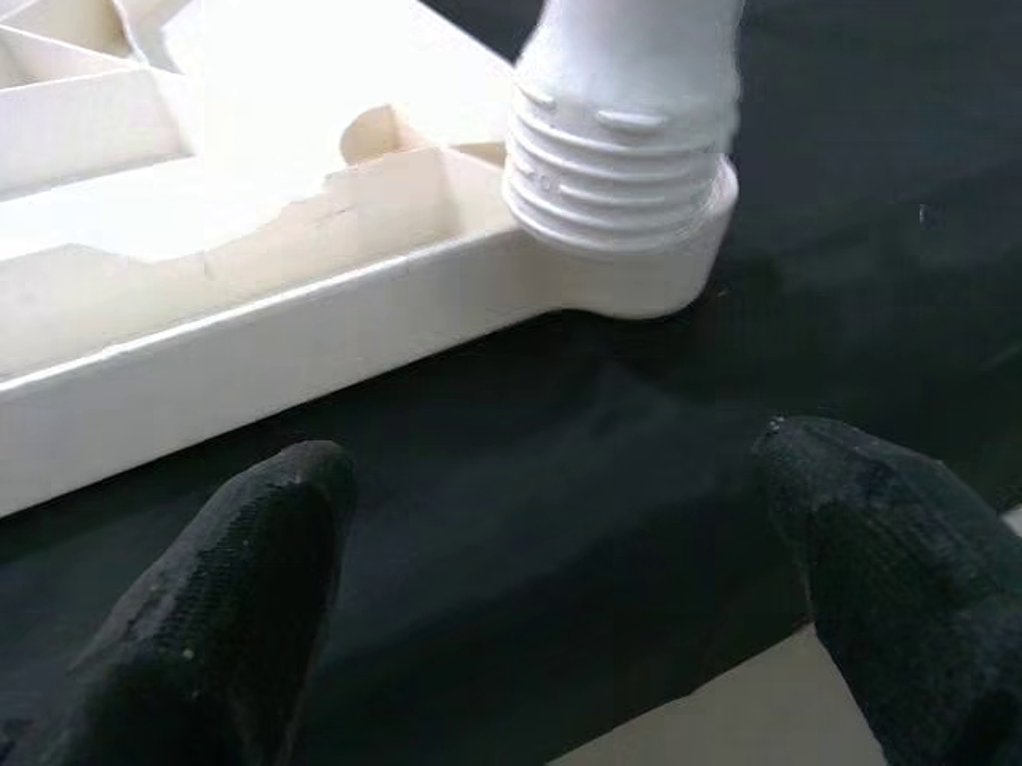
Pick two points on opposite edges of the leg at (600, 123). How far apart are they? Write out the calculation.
True size: about 5.4 cm
Edge pixels: (509, 119), (734, 129)
Apparent size = sqrt((734 - 509)^2 + (129 - 119)^2) = 225 px
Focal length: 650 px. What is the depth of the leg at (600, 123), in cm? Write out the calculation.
Distance = focal length * true size / apparent size = 650 * 5.4 / 225 = 15.6 cm
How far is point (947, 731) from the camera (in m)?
0.062
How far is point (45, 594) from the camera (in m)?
0.150
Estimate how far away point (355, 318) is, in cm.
16.6
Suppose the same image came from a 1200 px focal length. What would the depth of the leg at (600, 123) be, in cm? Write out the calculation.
Distance = focal length * true size / apparent size = 1200 * 5.4 / 225 = 28.8 cm
